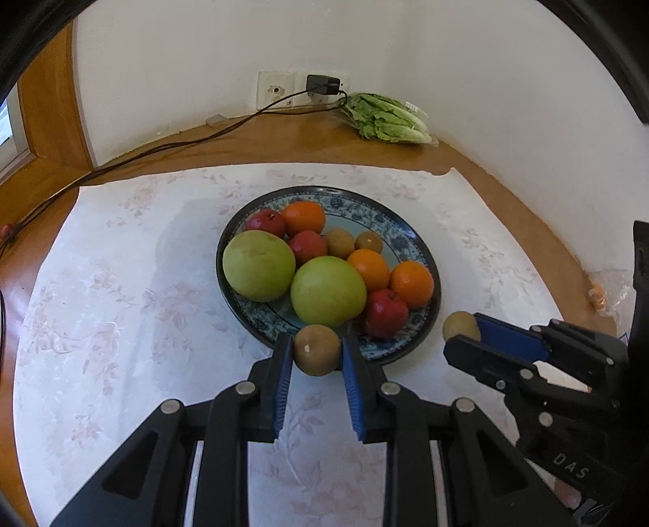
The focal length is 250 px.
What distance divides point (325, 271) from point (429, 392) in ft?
0.372

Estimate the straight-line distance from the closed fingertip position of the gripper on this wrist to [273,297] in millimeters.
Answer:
42

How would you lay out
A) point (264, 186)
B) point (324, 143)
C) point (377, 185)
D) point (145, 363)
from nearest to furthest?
point (145, 363) → point (264, 186) → point (377, 185) → point (324, 143)

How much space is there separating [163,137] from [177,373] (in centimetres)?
41.0

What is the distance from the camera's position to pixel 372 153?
371 millimetres

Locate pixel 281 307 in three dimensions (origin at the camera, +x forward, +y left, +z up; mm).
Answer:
(166, 23, -18)

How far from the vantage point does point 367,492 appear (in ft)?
0.349

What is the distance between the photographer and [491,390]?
15.5 cm

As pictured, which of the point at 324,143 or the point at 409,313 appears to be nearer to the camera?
the point at 409,313

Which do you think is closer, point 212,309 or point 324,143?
point 212,309

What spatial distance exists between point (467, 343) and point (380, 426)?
2.73 inches

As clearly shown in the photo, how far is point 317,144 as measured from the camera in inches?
14.02

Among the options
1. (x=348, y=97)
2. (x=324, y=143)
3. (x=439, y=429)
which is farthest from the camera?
(x=348, y=97)

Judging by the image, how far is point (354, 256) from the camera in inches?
6.75

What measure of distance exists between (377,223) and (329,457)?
0.201 m

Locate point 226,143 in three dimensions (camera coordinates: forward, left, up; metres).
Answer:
(0.326, 0.136, 0.210)

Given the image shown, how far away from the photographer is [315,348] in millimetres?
111

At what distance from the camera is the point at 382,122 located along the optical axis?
408mm

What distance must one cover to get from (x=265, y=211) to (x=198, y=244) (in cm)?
6.8

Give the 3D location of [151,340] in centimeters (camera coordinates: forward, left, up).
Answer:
(13.9, 11.0, -4.1)

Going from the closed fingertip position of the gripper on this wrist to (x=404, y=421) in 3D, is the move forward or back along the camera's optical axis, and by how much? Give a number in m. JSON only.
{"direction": "back", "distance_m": 0.068}

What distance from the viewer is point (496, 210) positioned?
0.360 metres

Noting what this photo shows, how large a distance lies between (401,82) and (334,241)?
68.3 centimetres

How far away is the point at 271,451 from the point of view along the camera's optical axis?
116 mm

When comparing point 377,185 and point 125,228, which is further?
point 377,185

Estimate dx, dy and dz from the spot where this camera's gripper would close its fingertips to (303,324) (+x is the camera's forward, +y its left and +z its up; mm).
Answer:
(32, 8, 6)

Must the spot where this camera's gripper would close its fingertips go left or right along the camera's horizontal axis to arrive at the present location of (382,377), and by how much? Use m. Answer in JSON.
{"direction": "right", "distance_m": 0.026}
